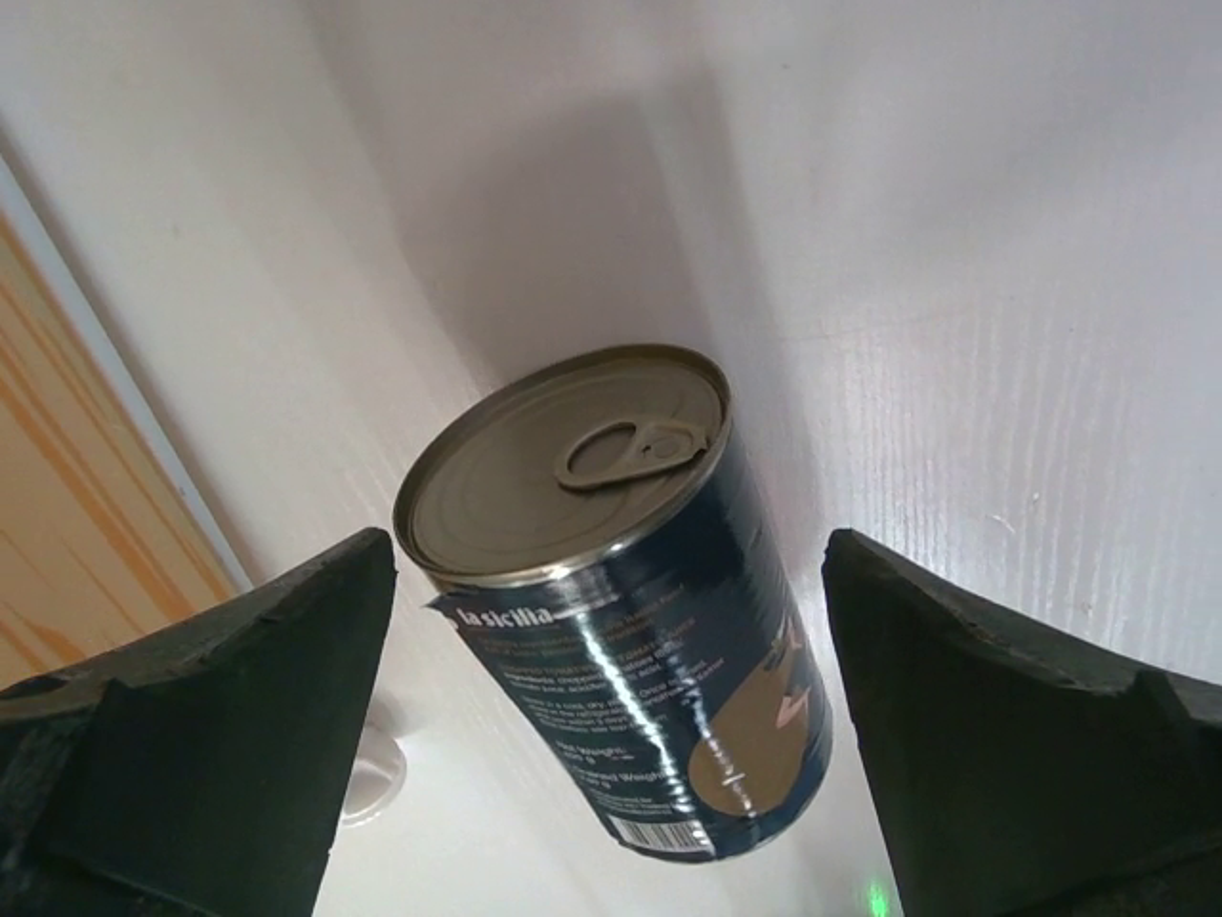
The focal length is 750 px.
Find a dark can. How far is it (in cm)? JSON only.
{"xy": [583, 520], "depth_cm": 14.1}
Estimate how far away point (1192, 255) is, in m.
0.16
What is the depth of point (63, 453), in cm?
17.2
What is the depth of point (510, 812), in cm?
31.6
